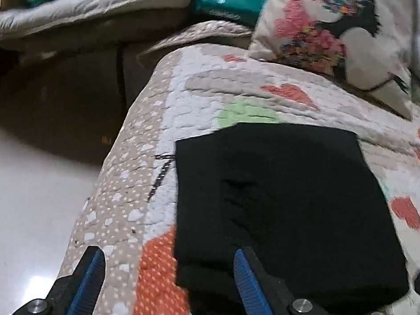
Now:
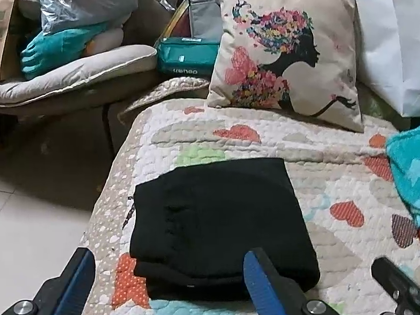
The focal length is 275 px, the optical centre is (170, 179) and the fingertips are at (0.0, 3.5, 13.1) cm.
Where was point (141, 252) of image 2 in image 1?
[185, 247]
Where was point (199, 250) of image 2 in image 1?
[269, 251]
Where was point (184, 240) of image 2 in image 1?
[249, 235]
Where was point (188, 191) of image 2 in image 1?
[257, 162]
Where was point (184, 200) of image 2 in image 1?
[251, 173]
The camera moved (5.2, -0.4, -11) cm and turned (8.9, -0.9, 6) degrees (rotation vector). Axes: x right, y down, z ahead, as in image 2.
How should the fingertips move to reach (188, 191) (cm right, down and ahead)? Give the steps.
Match in image 1: (257, 162)
Lens distortion: small
Corrected for the turn = (257, 162) rotated by (-8.9, 0.9, -6) degrees = (262, 195)
Disparity in x = 262 - 188 = 74 px
Pixels from centre = 262 - 170 = 92 px
Depth = (focal length * move right - pixels from centre * move ahead) / disparity = (275 * 5.2 - 92 * (-11)) / 74 = (1430 - (-1012)) / 74 = 2442 / 74 = 33.0 cm
Right of the camera = (x - centre x) * depth / focal length = (188 - 170) * 33.0 / 275 = 2.2 cm
Down from the camera = (y - centre y) * depth / focal length = (191 - 179) * 33.0 / 275 = 1.4 cm
From the fingertips = (right, down, depth) - fingertips = (2.2, 1.4, 33.0) - (0.0, 3.5, 13.1) = (2.2, -2.1, 19.9) cm
Would closing now pinch that exact spot? no
